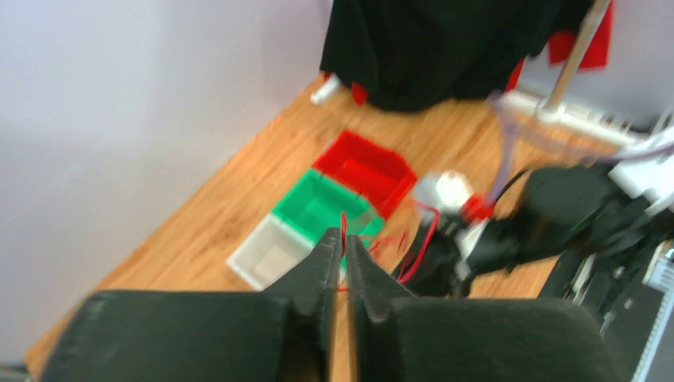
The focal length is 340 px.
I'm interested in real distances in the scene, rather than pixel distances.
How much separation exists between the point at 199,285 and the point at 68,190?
282 mm

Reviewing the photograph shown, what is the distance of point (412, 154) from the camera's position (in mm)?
768

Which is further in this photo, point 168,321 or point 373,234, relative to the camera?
point 373,234

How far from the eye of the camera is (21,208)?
54.4 cm

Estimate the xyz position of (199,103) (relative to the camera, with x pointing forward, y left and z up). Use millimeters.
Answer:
(702, 294, 186)

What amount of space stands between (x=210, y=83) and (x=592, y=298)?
807 mm

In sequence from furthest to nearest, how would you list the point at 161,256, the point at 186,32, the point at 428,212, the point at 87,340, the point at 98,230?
the point at 161,256, the point at 98,230, the point at 186,32, the point at 428,212, the point at 87,340

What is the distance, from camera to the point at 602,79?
29.45 inches

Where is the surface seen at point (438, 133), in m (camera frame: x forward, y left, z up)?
(0.789, -0.219, 0.140)

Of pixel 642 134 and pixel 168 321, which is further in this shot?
pixel 642 134

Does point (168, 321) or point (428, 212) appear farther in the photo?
point (428, 212)

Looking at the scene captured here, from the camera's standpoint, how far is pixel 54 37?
475mm

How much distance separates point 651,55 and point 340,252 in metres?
0.857

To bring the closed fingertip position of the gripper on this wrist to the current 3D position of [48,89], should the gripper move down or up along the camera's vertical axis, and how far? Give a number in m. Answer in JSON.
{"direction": "up", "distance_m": 0.172}

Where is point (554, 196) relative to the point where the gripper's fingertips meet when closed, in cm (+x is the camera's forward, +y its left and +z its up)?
(13.6, -17.8, 1.6)

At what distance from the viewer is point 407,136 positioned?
0.797 m

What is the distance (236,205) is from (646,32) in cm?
88.2

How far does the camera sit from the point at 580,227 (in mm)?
290

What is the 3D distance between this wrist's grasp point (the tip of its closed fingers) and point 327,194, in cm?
56.5

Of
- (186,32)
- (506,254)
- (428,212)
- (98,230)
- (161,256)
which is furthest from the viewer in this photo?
(161,256)

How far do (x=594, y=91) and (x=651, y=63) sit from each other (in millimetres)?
114

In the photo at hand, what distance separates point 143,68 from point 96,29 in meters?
0.087

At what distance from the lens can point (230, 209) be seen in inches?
30.19

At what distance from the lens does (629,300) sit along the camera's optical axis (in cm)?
55.4

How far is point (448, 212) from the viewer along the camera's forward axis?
0.944 ft

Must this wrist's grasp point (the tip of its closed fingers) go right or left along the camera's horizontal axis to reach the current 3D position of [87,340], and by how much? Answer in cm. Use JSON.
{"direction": "left", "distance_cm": 2.3}

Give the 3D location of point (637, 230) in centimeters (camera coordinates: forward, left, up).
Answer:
(33.3, -28.9, -3.5)
